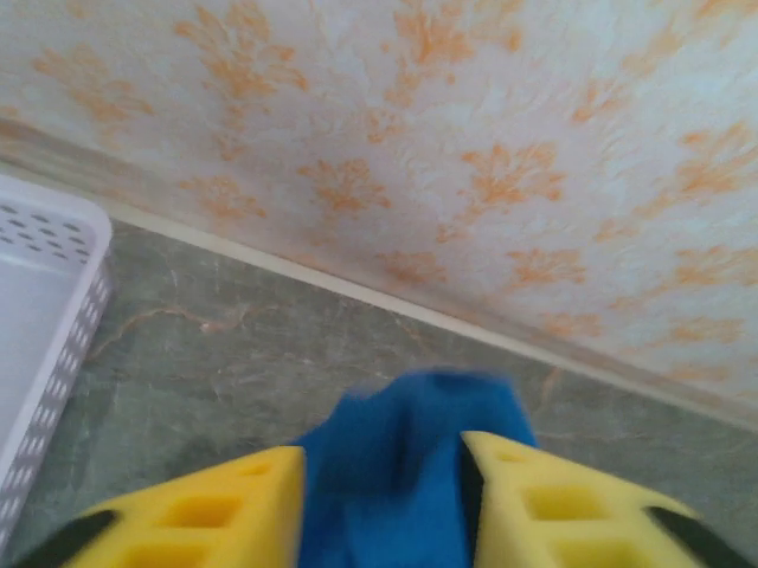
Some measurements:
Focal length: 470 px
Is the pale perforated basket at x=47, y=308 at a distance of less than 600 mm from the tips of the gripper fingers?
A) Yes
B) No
A

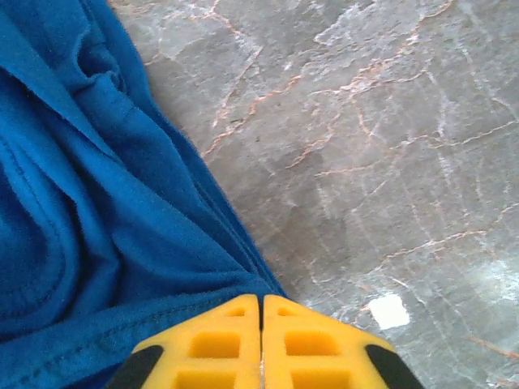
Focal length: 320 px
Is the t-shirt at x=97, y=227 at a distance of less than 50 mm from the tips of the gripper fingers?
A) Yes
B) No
B

